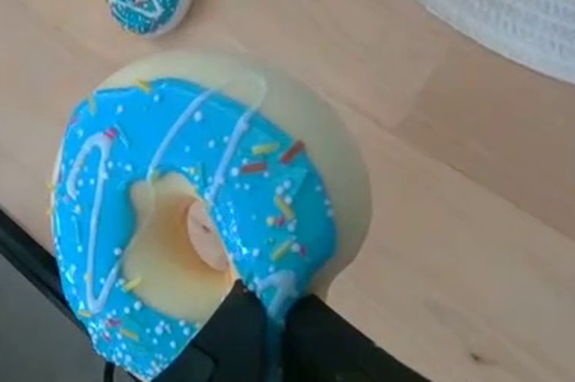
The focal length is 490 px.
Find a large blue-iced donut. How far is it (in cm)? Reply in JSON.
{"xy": [175, 144], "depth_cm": 9.7}
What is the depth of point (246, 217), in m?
0.09
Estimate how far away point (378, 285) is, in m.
0.23
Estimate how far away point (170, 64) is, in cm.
10.1
